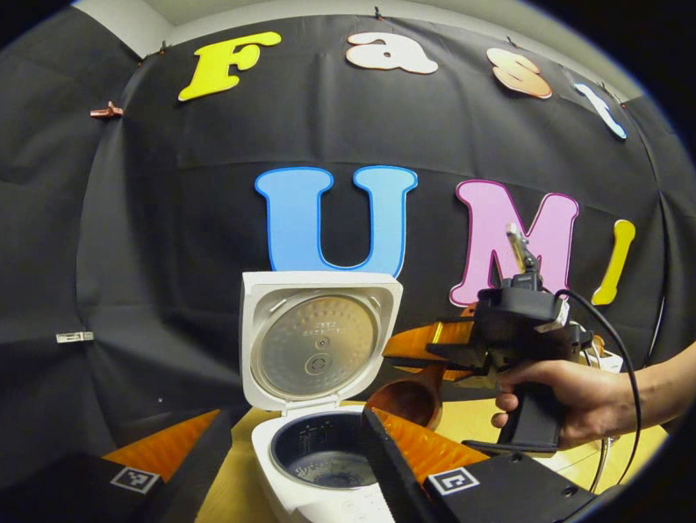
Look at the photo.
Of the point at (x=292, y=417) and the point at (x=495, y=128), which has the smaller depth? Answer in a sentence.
In this photo, of the point at (x=292, y=417) and the point at (x=495, y=128), the one closer to the camera is the point at (x=292, y=417).

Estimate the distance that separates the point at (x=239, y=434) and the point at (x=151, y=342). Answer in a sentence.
distance from the point at (x=239, y=434) to the point at (x=151, y=342) is roughly 35.6 cm

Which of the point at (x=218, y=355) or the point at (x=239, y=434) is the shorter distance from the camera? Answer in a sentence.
In the comparison between the point at (x=218, y=355) and the point at (x=239, y=434), the closer to the camera is the point at (x=239, y=434).

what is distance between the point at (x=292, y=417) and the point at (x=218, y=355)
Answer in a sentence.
A string stretched from the point at (x=292, y=417) to the point at (x=218, y=355) would measure 36.3 cm.

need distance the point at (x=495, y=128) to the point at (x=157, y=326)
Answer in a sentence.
The direct distance between the point at (x=495, y=128) and the point at (x=157, y=326) works out to 100.7 cm.

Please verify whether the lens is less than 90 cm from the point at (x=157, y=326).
yes

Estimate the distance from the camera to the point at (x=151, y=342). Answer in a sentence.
Seen from the camera, the point at (x=151, y=342) lies at a depth of 57.1 cm.

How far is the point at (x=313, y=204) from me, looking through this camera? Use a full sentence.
The camera's distance to the point at (x=313, y=204) comes out to 55.7 cm.

